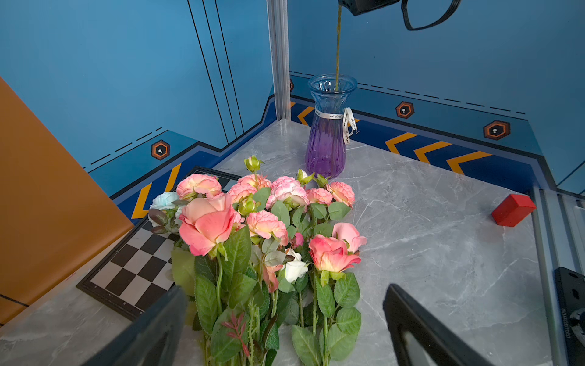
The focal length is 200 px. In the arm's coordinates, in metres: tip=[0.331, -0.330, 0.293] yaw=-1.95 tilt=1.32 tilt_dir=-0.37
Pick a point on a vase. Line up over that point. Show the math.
Vase: pixel (327, 142)
Going straight down, the gripper lands: below the picture
Gap right in the picture ≈ 0.090 m
Gap up in the picture ≈ 0.374 m
Picture right, in the arm's axes = (cos(yaw), sin(yaw)) = (cos(-1.95), sin(-1.95)) = (-0.370, -0.929)
Picture up, in the arm's axes = (-sin(yaw), cos(yaw)) = (0.929, -0.370)
Move = gap right × picture right + gap up × picture up = 0.090 × (-0.370, -0.929) + 0.374 × (0.929, -0.370) = (0.314, -0.222) m
Target = tip + move = (0.331, -0.330) + (0.314, -0.222) = (0.645, -0.552) m
Distance to move = √(0.314² + (-0.222)²) = 0.385 m
Lined up before moving (within 0.02 m)? 0.385 ≥ 0.02, so no
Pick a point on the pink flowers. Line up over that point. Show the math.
Pink flowers: pixel (269, 221)
Going straight down, the gripper lands: below the picture
Gap right in the picture ≈ -0.031 m
Gap up in the picture ≈ 0.146 m
Picture right, in the arm's axes = (cos(yaw), sin(yaw)) = (cos(-1.95), sin(-1.95)) = (-0.370, -0.929)
Picture up, in the arm's axes = (-sin(yaw), cos(yaw)) = (0.929, -0.370)
Move = gap right × picture right + gap up × picture up = -0.031 × (-0.370, -0.929) + 0.146 × (0.929, -0.370) = (0.147, -0.025) m
Target = tip + move = (0.331, -0.330) + (0.147, -0.025) = (0.478, -0.355) m
Distance to move = √(0.147² + (-0.025)²) = 0.149 m
Lined up before moving (within 0.02 m)? 0.149 ≥ 0.02, so no
